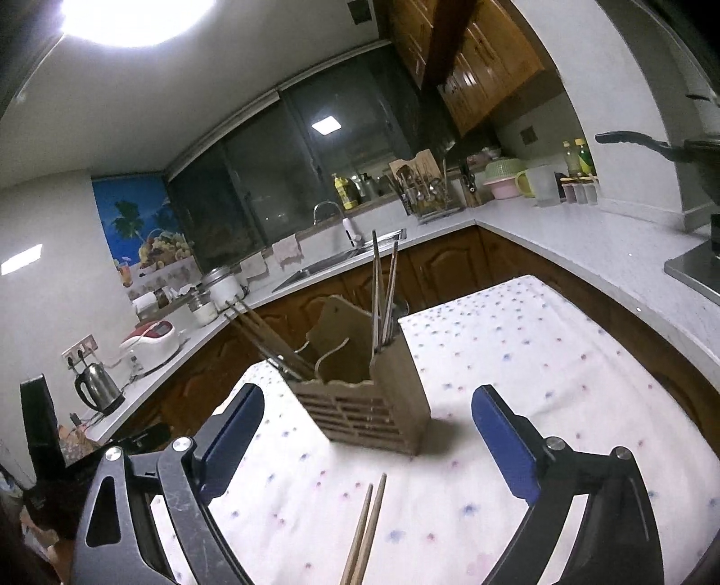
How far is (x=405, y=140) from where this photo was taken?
1.67 metres

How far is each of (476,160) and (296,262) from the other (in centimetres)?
145.4

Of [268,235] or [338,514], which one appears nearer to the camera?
[338,514]

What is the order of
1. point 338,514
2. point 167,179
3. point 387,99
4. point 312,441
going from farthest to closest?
point 167,179
point 387,99
point 312,441
point 338,514

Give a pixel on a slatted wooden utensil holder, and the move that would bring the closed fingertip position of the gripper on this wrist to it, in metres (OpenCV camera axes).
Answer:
(373,405), offset (0.007, 0.061, 0.139)

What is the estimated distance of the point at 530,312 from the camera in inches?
16.84

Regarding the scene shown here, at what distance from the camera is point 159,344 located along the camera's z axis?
1.04 meters

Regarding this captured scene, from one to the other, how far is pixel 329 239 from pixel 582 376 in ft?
5.85

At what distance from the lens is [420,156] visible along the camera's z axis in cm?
151.3

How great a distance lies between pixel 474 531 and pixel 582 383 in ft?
0.68

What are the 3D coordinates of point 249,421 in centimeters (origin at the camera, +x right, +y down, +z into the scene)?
(-4.5, 4.4, 9.5)

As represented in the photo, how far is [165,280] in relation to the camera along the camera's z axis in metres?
1.77

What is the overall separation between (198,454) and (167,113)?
87.28 inches

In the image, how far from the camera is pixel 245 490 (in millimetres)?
309

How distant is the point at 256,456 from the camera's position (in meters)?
0.38

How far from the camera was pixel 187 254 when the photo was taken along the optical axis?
2082 mm

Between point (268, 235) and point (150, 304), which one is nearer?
point (150, 304)

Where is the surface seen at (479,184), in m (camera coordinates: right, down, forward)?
(0.690, -0.754, 1.458)
